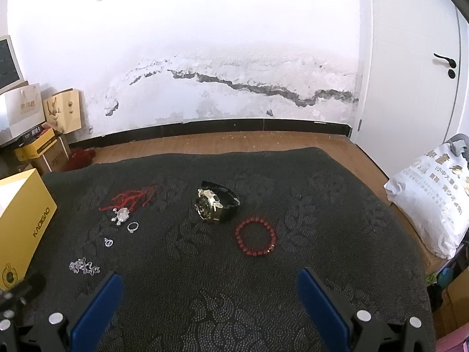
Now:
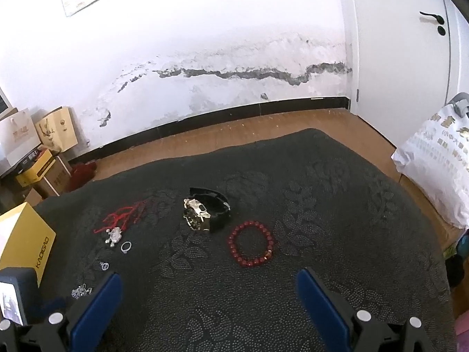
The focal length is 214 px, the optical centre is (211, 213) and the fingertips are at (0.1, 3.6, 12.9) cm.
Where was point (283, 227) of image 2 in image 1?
[285, 227]
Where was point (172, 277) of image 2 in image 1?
[178, 259]
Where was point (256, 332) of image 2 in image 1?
[256, 316]
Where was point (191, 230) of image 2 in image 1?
[200, 219]
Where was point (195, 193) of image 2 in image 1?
[208, 186]
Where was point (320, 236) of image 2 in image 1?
[317, 239]
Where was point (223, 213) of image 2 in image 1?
[234, 206]
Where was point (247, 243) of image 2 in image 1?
[252, 236]
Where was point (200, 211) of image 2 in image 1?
[214, 201]
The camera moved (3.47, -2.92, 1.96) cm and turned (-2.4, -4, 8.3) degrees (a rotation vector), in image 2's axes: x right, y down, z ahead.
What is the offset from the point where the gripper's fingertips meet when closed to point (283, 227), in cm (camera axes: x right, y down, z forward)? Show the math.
Match in image 1: (285, 227)
Lens distortion: small
With the camera's turn undone = (285, 227) rotated by (2.4, 4, -8.3) degrees = (303, 206)
Disparity in y = 206 − 227 = -21 px
Pixels from centre = 206 − 213 = -7 px
Depth = (focal length × move down − pixels from centre × move ahead) ÷ disparity = (214 × (-2.92) − (-7) × 1.96) ÷ (-21) = (-624.88 − (-13.72)) ÷ (-21) = -611.16 ÷ (-21) = 29.1 cm
Right of the camera ≈ 10.2 cm
Down from the camera ≈ 2.0 cm
Offset = (right, down, depth) − fingertips = (10.2, 2.0, 29.1) − (0.1, 3.6, 12.9) = (10.1, -1.6, 16.2) cm
Would closing now pinch that exact spot? no
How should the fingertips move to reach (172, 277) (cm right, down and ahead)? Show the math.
Match in image 1: (178, 259)
Lens distortion: small
With the camera's turn undone = (178, 259) rotated by (2.4, 4, -8.3) degrees = (200, 253)
Disparity in x = 200 − 172 = 28 px
Pixels from centre = 200 − 211 = -11 px
Depth = (focal length × move right − pixels from centre × move ahead) ÷ disparity = (214 × 3.47 − (-11) × 1.96) ÷ 28 = (742.58 − (-21.56)) ÷ 28 = 764.14 ÷ 28 = 27.3 cm
Right of the camera ≈ -5.2 cm
Down from the camera ≈ 8.5 cm
Offset = (right, down, depth) − fingertips = (-5.2, 8.5, 27.3) − (0.1, 3.6, 12.9) = (-5.3, 4.9, 14.4) cm
Would closing now pinch that exact spot? no
